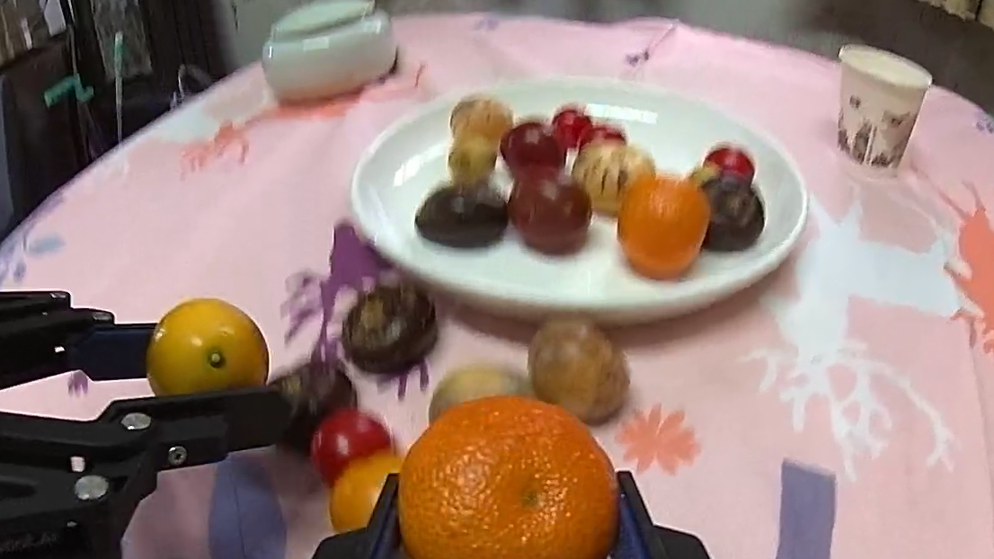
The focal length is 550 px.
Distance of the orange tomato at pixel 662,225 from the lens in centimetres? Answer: 23 cm
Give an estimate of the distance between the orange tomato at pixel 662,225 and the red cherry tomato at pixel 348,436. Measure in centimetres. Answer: 16 cm
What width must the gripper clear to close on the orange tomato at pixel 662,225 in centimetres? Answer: 4 cm
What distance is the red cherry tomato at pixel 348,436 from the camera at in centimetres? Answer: 19 cm
